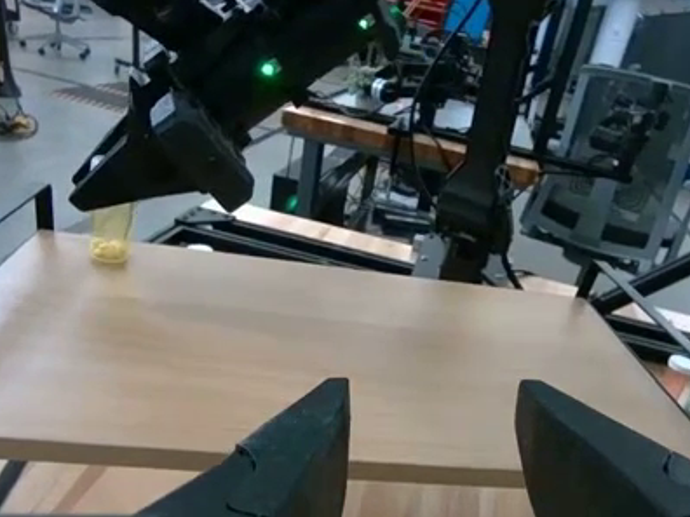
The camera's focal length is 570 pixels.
Input: The gripper needs to line up with the shelf board located at (93, 314); what side-to-side move does that take? Give it in millimetres. Just the number. Positive means right.
Output: -171
Input: Should the end effector go left or right so it's aligned with the yellow medicine bottle located at (108, 244)?
Output: left
Input: How far does the hand have to reach forward to get level with the yellow medicine bottle located at (108, 244)? Give it in millimetres. Just the number.
Output: 243
Input: Would the gripper still be short of the shelf board located at (93, 314) after advancing 500 mm in the direction it points? True or false?
Output: False.
